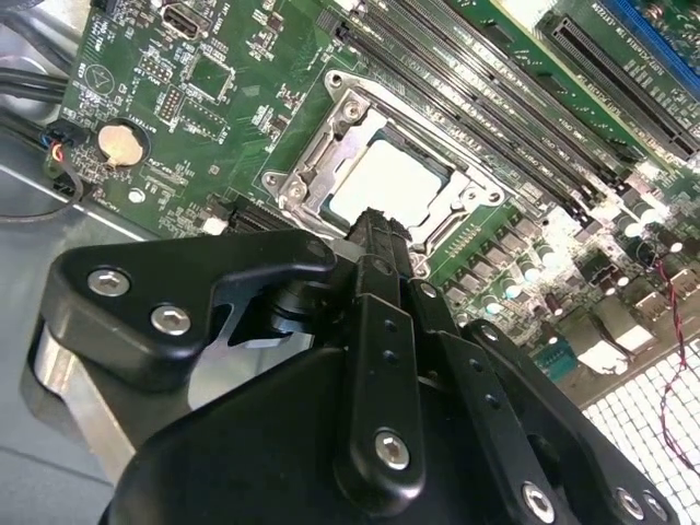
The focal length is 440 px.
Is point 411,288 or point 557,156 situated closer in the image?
point 411,288

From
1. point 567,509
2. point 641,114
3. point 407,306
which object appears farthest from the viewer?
point 641,114

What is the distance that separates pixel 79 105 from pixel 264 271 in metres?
0.160

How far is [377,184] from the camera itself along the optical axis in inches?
7.95

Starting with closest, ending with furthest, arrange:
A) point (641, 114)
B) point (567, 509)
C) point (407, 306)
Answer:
point (567, 509)
point (407, 306)
point (641, 114)

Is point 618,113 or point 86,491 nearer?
point 86,491

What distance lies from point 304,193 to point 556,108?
118mm

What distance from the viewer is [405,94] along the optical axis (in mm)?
186

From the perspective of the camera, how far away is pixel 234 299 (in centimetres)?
9.1

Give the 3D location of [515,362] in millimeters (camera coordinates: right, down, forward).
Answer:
(42, 25, 107)

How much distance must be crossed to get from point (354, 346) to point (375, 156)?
0.128 metres

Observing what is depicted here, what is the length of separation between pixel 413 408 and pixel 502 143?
0.512 ft

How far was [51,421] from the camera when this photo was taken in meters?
0.077

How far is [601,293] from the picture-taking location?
243 mm

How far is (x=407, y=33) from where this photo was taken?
0.172 m

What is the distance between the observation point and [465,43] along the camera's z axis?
173 mm

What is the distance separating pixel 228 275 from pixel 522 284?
19.6 centimetres

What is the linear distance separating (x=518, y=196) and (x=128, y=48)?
7.39 inches

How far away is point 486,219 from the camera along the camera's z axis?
0.220 meters

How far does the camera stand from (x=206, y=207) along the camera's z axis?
22.0 centimetres

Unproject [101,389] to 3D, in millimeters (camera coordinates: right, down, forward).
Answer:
(-37, 20, 65)

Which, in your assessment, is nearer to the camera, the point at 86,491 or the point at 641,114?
the point at 86,491

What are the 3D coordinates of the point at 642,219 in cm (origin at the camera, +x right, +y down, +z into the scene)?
(14.3, -2.0, 20.9)
